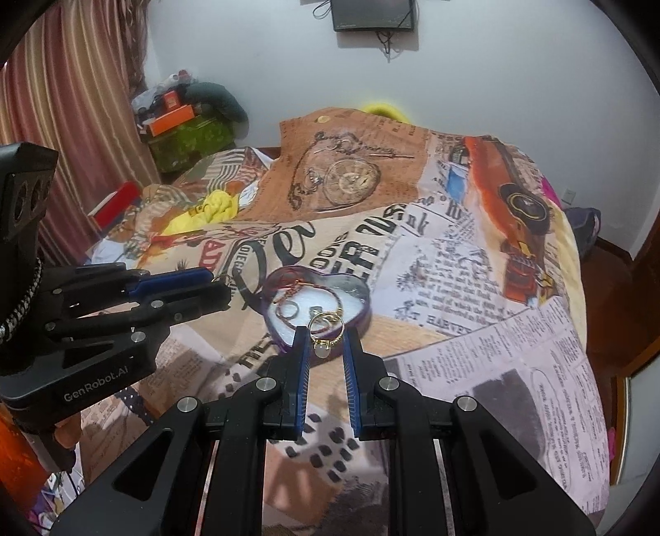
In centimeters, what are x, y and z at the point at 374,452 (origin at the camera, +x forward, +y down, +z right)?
(14.9, 13.0, 3.8)

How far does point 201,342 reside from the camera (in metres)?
0.231

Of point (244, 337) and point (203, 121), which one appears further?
point (203, 121)

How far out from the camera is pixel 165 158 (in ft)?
4.412

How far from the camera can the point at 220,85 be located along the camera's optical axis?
1.180m

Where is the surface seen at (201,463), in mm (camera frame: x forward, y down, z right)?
(54, 57, -36)

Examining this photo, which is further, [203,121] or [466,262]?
[203,121]

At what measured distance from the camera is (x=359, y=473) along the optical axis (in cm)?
13.5

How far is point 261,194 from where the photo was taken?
619 millimetres

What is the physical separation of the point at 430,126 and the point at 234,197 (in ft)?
3.589

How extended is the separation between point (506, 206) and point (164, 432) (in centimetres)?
64.6

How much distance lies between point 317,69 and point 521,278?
56.02 inches

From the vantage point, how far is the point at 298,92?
4.000 ft

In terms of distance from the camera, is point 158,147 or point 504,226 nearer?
point 504,226

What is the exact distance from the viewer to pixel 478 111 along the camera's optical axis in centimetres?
91.6

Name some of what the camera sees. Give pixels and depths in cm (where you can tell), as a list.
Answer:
- dark screen (373, 15)
- heart-shaped tin (365, 315): 23.3 cm
- crumpled yellow cloth (210, 208): 57.2 cm

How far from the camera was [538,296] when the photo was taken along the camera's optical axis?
22.3 cm

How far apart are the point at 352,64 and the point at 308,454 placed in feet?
4.889
